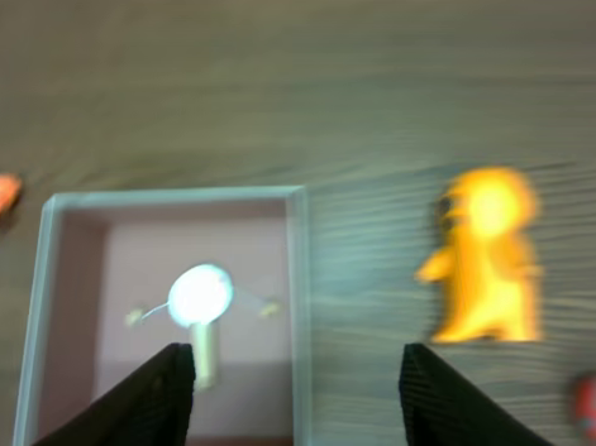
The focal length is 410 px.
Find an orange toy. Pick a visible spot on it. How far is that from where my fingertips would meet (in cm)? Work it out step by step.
Where the fingertips would meet: at (287, 367), depth ≈ 9.5 cm
Orange toy: at (485, 268), depth ≈ 30.3 cm
Forward = object depth - fingertip depth = 30.3 - 9.5 = 20.8 cm
Right of the fingertips ≈ 14.6 cm
Down from the fingertips ≈ 0.3 cm
Total distance = √(forward² + right² + down²) = √(20.8² + 14.6² + 0.3²) = 25.4 cm
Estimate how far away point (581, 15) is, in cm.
40.6
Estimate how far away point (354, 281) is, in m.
0.366
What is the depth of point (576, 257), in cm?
35.5
